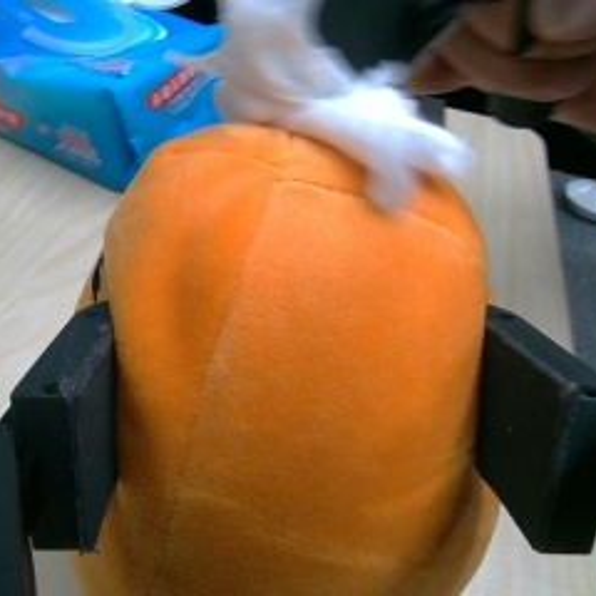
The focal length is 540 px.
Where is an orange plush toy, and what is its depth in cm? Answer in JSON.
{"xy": [299, 296], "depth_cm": 7.5}
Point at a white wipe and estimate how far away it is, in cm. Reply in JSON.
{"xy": [291, 88], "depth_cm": 8.3}
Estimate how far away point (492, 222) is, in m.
0.323
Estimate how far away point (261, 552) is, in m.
0.075
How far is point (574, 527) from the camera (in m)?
0.071
